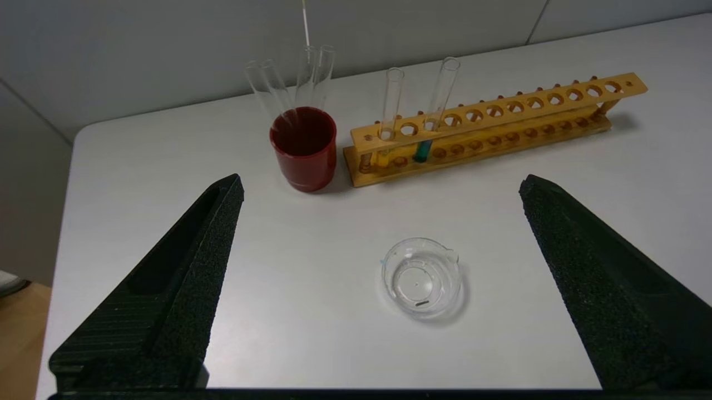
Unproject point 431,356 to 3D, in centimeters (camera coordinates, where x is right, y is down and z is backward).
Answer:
(8.9, 17.8, -39.9)

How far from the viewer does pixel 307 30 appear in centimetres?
53.2

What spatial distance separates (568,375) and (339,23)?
542mm

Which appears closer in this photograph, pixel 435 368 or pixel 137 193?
pixel 435 368

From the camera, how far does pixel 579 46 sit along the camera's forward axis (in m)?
0.655

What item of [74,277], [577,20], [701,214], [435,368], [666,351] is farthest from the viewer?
[577,20]

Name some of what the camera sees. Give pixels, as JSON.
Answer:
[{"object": "plain glass tubes", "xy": [304, 81]}]

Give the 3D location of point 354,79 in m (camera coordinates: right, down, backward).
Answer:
(0.003, -0.201, -0.609)

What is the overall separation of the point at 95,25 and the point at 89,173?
204 mm

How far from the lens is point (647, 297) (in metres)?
0.074

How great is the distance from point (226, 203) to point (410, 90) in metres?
0.537

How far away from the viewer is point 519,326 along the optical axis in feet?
1.360

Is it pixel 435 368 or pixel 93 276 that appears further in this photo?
pixel 93 276

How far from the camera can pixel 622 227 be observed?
18.77 inches

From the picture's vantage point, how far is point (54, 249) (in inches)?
33.44

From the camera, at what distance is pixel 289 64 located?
1.882ft

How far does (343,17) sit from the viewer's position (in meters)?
0.528

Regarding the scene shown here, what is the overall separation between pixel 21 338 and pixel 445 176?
147.4 centimetres
